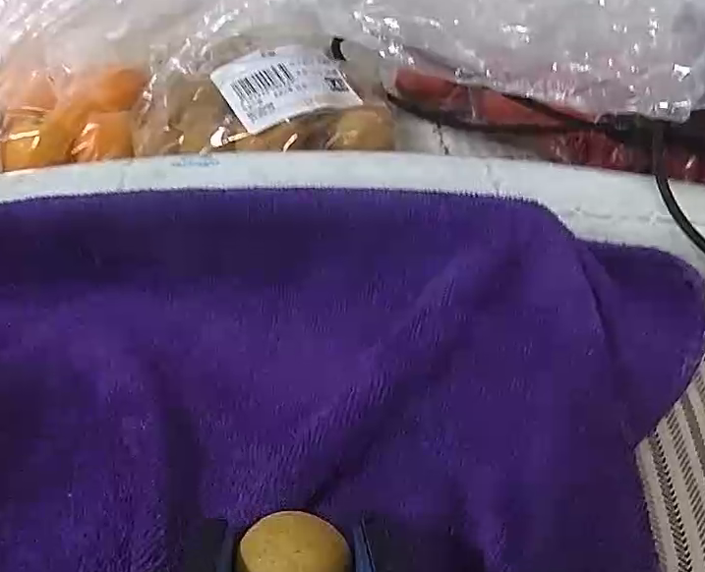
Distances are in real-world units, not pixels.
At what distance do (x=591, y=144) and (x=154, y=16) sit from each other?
0.206 m

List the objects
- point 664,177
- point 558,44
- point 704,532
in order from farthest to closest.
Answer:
point 558,44 → point 664,177 → point 704,532

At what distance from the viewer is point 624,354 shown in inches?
6.13

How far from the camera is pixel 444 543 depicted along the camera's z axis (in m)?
0.122

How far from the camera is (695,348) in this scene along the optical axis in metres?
0.155

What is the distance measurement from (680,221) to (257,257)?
0.451 ft

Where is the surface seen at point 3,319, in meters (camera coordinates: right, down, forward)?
(-0.118, 0.008, 0.181)

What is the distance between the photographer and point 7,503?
0.436 feet

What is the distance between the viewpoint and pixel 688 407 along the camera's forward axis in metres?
0.161

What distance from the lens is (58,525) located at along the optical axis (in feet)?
0.423

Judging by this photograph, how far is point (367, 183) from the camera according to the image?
0.179m

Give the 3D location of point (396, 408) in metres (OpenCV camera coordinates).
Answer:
(0.011, 0.029, 0.144)

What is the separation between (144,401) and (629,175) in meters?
0.177

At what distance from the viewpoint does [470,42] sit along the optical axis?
219 mm

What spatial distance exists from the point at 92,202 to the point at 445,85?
15.9cm

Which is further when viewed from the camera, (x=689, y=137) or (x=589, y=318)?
(x=689, y=137)

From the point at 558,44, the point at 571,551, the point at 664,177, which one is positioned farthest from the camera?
the point at 558,44

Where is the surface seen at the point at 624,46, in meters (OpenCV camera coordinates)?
(0.104, -0.094, 0.203)

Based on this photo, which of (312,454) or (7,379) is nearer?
(312,454)

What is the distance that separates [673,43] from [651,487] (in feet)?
0.533

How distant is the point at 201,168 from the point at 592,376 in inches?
5.29

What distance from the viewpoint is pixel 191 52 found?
0.251 m

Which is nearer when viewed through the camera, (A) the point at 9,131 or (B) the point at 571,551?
(B) the point at 571,551
